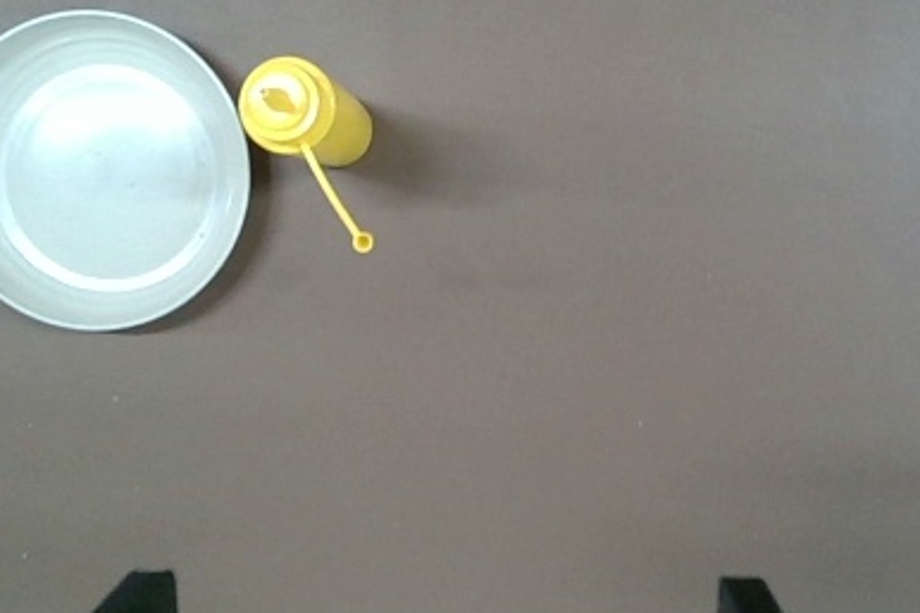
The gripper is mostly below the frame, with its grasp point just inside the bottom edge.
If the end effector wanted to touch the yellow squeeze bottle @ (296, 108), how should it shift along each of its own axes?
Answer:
left by 92 mm, up by 100 mm, forward by 295 mm
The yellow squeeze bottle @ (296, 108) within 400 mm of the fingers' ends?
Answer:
yes
